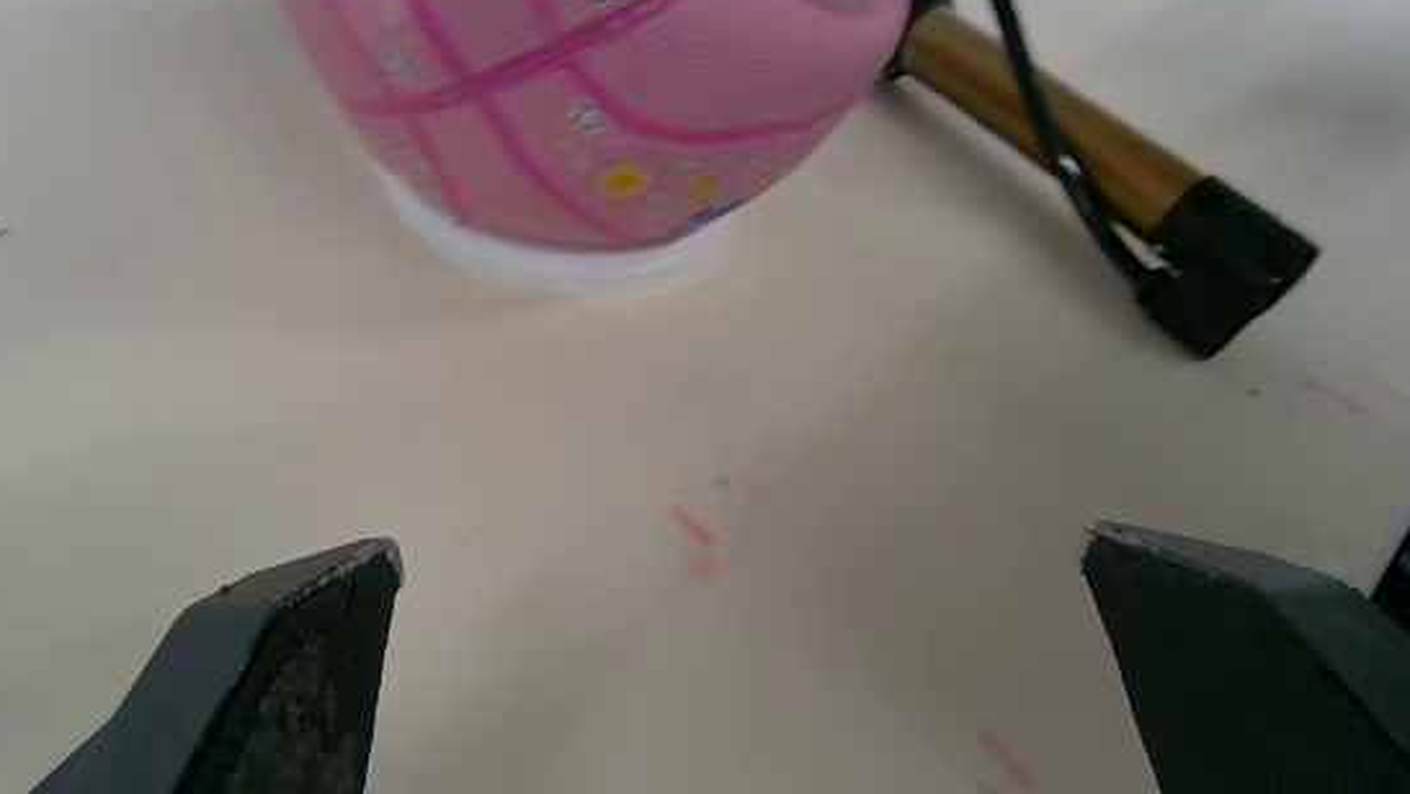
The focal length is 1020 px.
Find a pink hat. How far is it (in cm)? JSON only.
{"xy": [529, 24], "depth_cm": 20.8}
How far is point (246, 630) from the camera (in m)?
0.071
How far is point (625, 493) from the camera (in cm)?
26.0
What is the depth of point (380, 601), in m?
0.097
